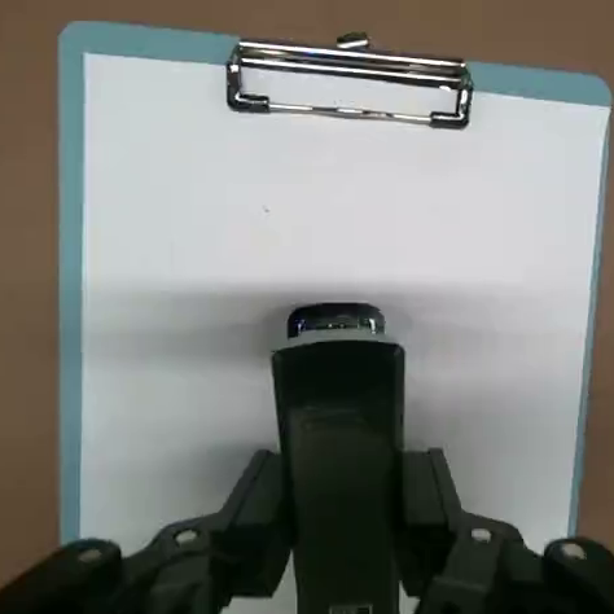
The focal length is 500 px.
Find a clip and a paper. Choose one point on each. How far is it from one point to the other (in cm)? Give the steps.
Clip: pixel (349, 80), depth ≈ 19.7 cm
Paper: pixel (171, 261), depth ≈ 19.6 cm
Offset across the image ≈ 10.0 cm
Depth offset = 19.7 - 19.6 = 0.1 cm
Total distance = sqrt(offset across the image^2 + depth offset^2) = sqrt(10.0^2 + 0.1^2) = 10.0 cm
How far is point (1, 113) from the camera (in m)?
0.18
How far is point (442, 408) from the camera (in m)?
0.22
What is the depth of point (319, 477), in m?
0.12
